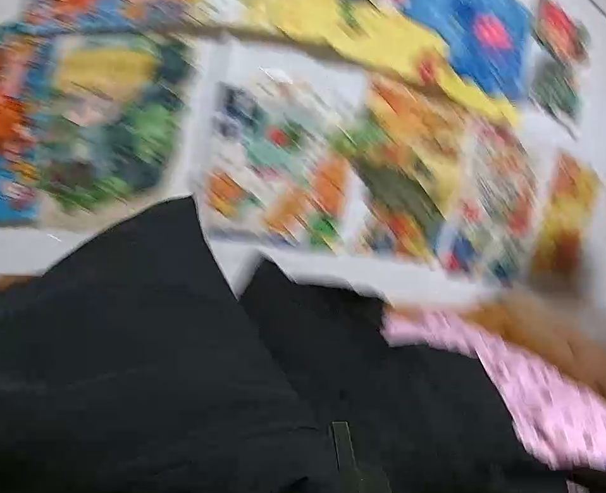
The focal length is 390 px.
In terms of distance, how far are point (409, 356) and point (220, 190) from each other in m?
0.404

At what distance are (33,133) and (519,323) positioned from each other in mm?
1040

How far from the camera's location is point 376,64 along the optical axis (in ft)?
2.186

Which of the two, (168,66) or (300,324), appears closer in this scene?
(300,324)

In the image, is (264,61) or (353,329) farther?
(264,61)

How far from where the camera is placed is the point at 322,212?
0.715 metres

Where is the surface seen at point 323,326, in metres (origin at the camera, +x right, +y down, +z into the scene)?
(0.024, 0.091, 0.445)

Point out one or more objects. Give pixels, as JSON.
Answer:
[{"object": "black sleeve", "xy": [79, 412]}]

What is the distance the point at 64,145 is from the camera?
0.545 metres

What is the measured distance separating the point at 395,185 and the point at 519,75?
0.438 metres

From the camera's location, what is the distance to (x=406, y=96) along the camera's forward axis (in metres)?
0.702

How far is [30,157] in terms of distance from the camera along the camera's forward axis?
20.78 inches

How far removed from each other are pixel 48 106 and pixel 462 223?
833 mm

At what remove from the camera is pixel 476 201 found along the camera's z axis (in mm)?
811

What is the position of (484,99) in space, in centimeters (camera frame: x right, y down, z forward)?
(38.2, -33.9, 74.9)

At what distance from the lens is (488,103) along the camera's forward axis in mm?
755

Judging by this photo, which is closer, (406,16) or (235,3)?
(235,3)

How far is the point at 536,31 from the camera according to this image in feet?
2.438
